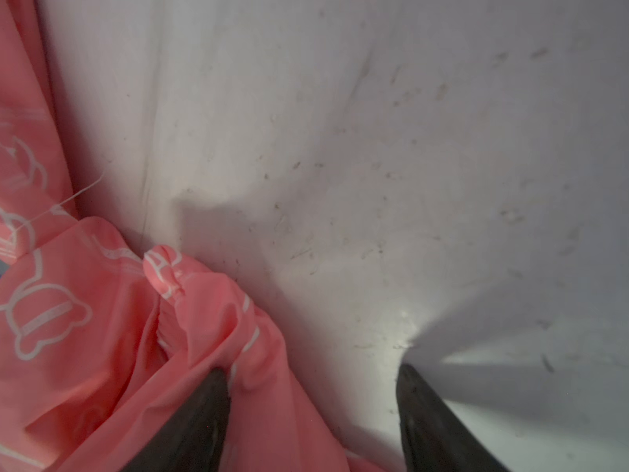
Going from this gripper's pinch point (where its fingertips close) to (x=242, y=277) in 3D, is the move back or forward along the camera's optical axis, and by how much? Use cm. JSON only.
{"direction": "forward", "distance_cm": 3.0}

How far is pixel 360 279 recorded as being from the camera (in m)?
0.095

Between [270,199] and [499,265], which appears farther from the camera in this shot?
[270,199]

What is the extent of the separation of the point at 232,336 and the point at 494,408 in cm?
8.9

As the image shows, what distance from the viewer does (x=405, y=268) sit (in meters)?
0.086

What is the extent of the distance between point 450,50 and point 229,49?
0.070m

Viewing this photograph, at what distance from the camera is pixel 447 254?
0.256 ft

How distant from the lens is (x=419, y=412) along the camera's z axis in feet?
0.253

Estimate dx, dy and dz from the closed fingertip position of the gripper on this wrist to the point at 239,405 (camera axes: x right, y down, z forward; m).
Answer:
(-0.026, 0.007, 0.000)

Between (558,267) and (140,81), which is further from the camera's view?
(140,81)

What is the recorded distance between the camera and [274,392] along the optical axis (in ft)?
0.322

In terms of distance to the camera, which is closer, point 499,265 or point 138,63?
point 499,265

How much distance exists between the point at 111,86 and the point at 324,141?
118 mm

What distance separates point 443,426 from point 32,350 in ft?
0.570

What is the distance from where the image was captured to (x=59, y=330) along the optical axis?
127 mm

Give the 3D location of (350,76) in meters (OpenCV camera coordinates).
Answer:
(0.010, -0.042, 0.075)

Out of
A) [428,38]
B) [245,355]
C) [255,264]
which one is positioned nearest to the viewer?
[428,38]

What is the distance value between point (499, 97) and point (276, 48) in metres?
0.064

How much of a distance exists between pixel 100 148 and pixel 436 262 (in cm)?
18.5

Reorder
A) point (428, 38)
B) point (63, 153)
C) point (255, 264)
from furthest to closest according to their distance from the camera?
point (63, 153) > point (255, 264) > point (428, 38)

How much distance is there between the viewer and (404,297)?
89 mm

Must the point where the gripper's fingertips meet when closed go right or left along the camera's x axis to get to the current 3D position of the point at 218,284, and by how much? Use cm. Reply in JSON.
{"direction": "left", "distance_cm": 3.8}

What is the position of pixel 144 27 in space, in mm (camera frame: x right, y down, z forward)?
(-69, -79, 105)

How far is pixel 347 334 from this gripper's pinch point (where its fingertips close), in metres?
0.022

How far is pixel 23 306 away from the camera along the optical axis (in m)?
0.126

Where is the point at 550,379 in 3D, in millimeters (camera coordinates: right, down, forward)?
(66, 37, 76)

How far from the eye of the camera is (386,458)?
0.115m
